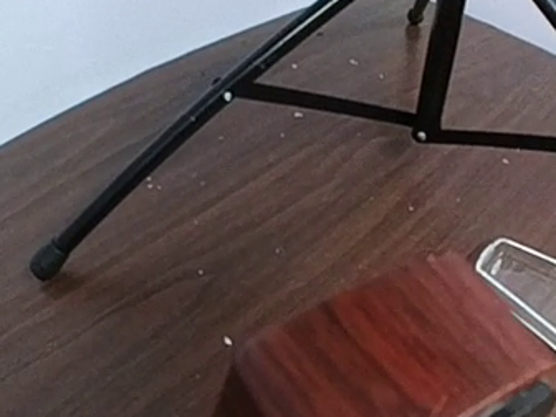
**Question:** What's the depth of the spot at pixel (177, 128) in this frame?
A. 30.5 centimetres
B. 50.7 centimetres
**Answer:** A. 30.5 centimetres

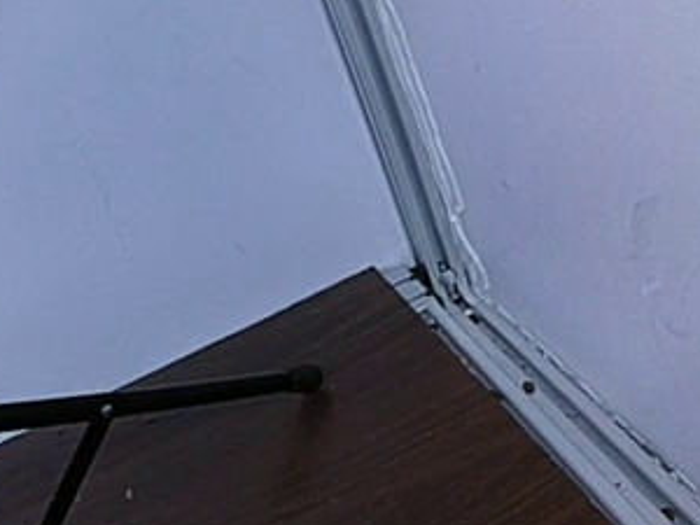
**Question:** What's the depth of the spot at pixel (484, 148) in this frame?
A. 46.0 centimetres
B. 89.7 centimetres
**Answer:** A. 46.0 centimetres

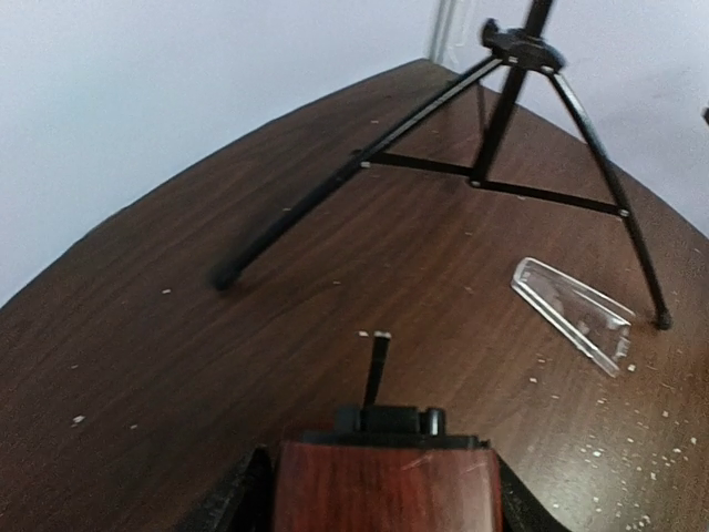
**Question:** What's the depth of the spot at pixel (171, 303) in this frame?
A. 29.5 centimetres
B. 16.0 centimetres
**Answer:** A. 29.5 centimetres

